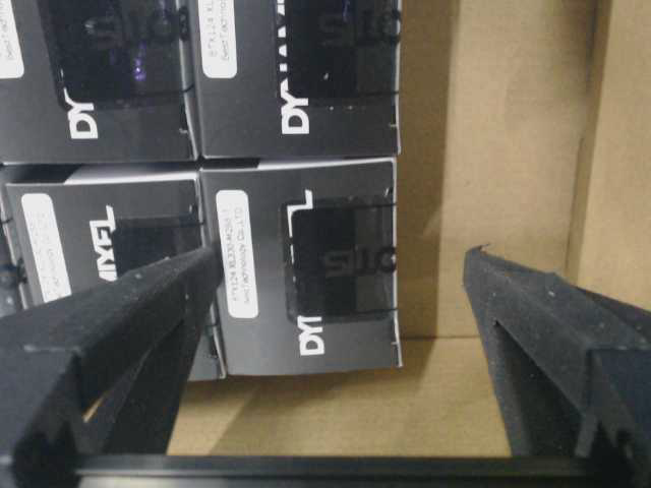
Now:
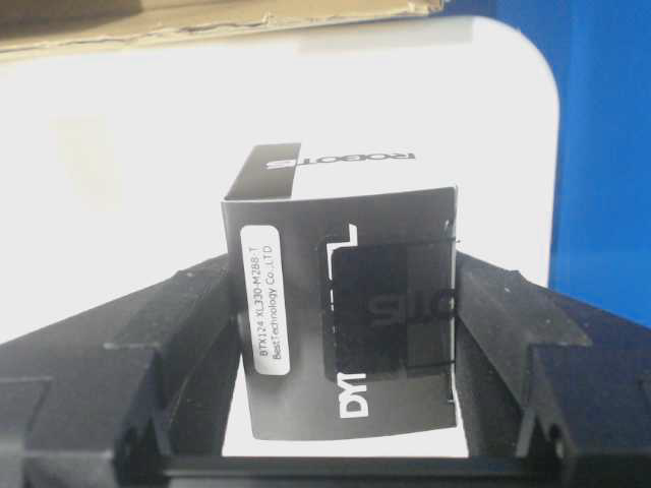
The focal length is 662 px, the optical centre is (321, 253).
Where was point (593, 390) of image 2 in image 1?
on the gripper
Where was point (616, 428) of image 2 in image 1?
on the gripper
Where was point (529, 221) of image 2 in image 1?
out of view
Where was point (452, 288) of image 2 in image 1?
moved
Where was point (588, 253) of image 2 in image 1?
out of view
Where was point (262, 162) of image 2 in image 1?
out of view
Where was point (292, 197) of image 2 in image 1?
moved
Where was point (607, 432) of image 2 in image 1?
on the gripper
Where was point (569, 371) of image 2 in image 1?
on the gripper
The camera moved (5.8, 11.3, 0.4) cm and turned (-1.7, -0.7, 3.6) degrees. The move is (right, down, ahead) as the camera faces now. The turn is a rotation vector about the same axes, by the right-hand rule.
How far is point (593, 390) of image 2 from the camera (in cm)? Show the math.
Same point in image 1: it moves with the camera, so can't triangulate
Depth by eye: about 8.0 cm
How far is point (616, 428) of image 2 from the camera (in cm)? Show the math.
Same point in image 1: it moves with the camera, so can't triangulate
Depth by eye: about 7.7 cm
